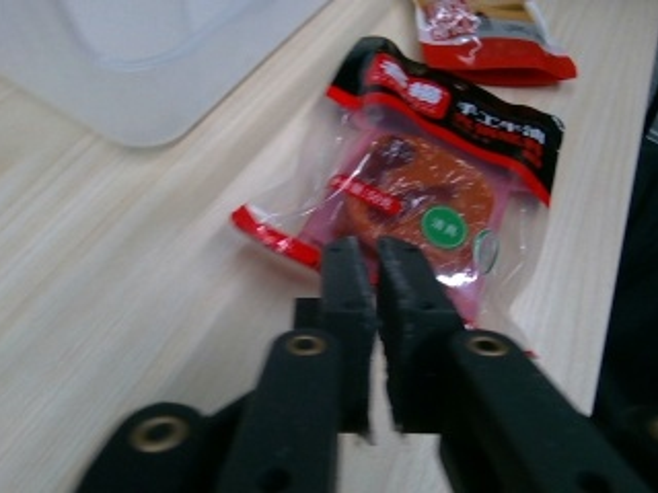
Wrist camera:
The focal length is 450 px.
Distance of the spot at pixel column 208, row 107 from the lens?
A: 25 inches B: 7 inches C: 45 inches D: 14 inches
B
Which one is closer to the lens, the spot at pixel column 122, row 368 or the spot at pixel column 634, row 296, in this image?
A: the spot at pixel column 634, row 296 B: the spot at pixel column 122, row 368
B
For the log: distance between the spot at pixel column 17, row 389 and the spot at pixel column 591, row 120?
A: 7 inches B: 4 inches C: 11 inches D: 18 inches
C
Which is at a greater distance from the camera, the spot at pixel column 313, row 138 or the spot at pixel column 17, row 389?
A: the spot at pixel column 17, row 389 B: the spot at pixel column 313, row 138
B
Relative to the camera, is the spot at pixel column 496, row 126 farther off than the spot at pixel column 591, row 120?
A: Yes B: No
B
Could you work out the distance between the spot at pixel column 634, row 296 and the spot at pixel column 208, row 107?
A: 7 inches B: 11 inches
B
